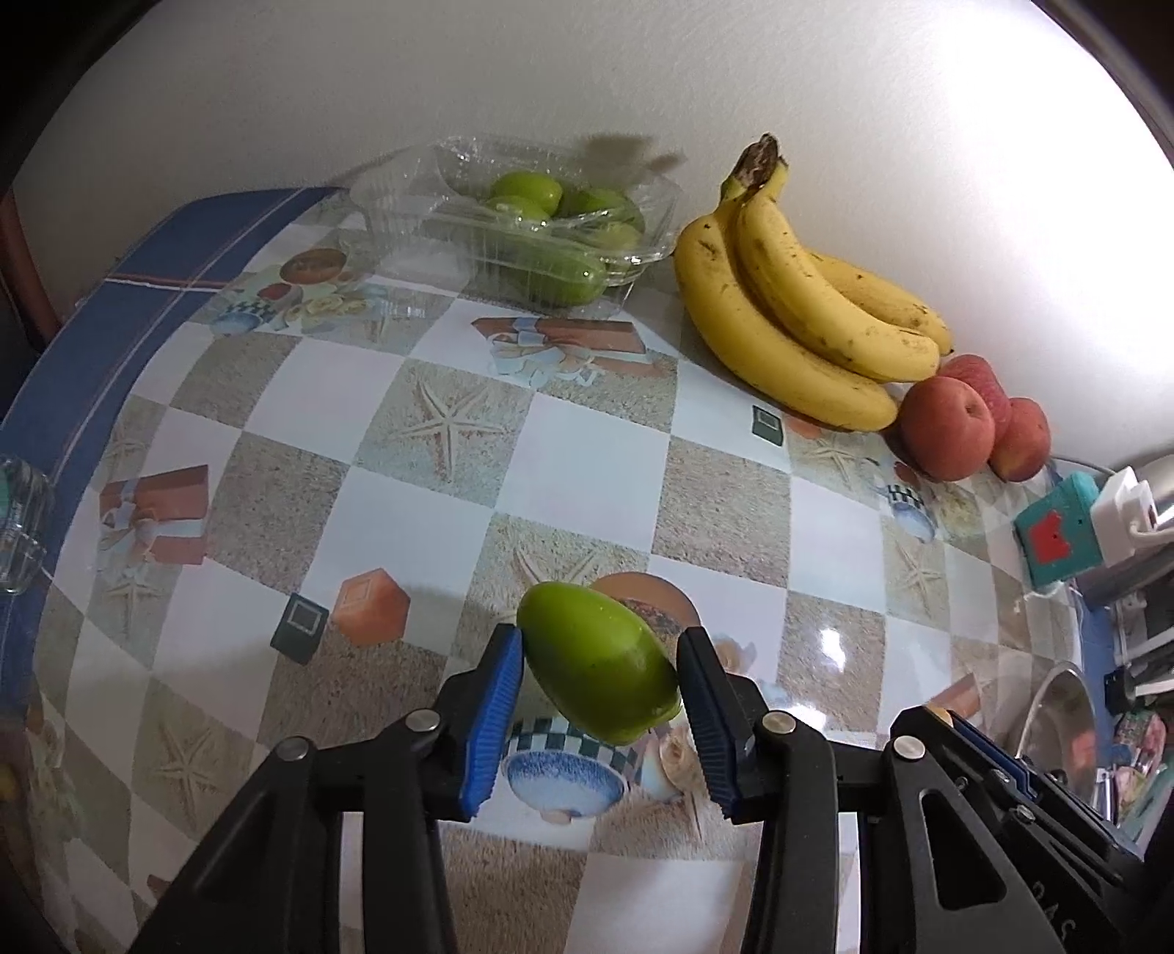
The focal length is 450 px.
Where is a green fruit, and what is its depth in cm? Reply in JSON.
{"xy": [593, 654], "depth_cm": 11.4}
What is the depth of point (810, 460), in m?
0.226
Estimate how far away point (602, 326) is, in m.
0.240
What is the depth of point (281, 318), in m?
0.196
